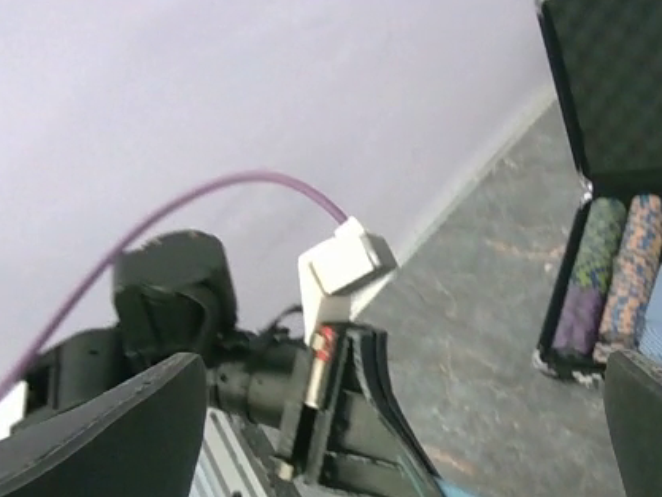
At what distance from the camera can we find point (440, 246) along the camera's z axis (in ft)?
2.842

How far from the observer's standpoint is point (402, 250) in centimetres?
91.1

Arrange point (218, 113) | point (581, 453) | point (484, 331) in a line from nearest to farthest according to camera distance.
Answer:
1. point (581, 453)
2. point (484, 331)
3. point (218, 113)

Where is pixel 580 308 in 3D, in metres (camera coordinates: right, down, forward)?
(0.240, 0.058, 0.635)

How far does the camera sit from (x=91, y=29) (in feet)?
2.338

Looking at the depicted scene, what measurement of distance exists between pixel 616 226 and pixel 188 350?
1.467 ft

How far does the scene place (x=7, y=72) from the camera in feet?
2.291

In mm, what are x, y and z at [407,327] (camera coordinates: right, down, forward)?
(94, 97, 826)

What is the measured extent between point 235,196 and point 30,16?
0.277m

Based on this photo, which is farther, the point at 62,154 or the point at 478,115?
the point at 478,115

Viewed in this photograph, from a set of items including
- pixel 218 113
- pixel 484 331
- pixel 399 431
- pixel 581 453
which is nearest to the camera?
pixel 399 431

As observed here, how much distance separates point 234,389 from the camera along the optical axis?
1.453ft

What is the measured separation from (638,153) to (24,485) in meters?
0.691

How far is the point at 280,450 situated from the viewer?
0.413 meters

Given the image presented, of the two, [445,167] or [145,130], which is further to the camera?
[445,167]

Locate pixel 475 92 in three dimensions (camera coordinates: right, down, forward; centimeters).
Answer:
(19.8, -21.1, 92.8)

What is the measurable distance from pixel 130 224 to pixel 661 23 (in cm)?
58.9

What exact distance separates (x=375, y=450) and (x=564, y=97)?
441mm

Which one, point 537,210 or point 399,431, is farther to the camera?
point 537,210

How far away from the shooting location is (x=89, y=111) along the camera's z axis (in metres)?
0.743

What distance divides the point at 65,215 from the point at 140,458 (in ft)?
2.326

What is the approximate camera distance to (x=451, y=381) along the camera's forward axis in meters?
0.739

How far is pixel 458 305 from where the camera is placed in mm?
793
